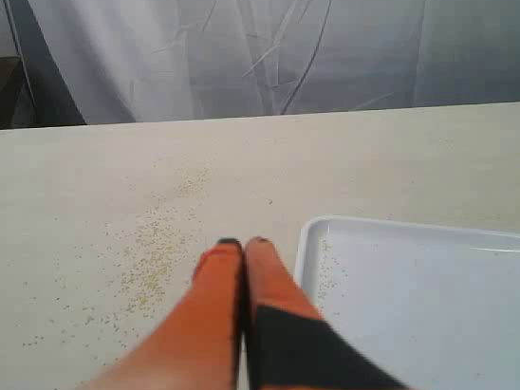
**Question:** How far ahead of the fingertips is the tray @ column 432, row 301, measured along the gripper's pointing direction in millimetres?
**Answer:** It's 200 millimetres.

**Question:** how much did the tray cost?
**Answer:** Can't tell from a photo.

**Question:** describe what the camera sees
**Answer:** A pale tabletop has a scatter of small brownish-yellow bits on the left and a white tray on the right, partly out of frame. Blurry orange and dark gripper fingers stick up from the bottom edge. Behind the table there's a greyish, creased sheet-like backdrop.

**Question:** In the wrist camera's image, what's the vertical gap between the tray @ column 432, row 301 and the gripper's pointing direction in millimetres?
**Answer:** Estimate: 169 millimetres down.

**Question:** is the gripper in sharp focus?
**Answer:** No, it's blurry.

